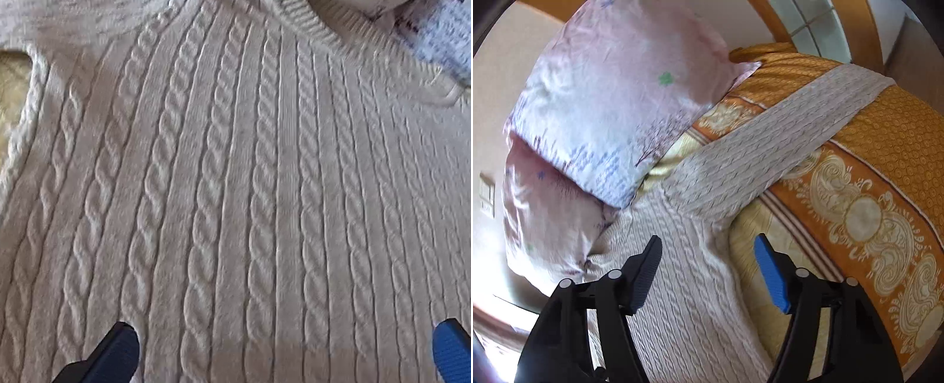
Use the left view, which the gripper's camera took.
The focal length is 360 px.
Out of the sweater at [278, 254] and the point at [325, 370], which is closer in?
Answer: I'd say the point at [325, 370].
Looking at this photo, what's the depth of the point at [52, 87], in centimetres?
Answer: Depth: 17 cm.
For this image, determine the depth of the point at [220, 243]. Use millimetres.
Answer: 162 mm, roughly.
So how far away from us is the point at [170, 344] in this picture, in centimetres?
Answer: Roughly 13 cm from the viewpoint.
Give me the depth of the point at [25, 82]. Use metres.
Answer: The camera is 0.19 m from the point at [25, 82].
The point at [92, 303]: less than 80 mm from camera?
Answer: No
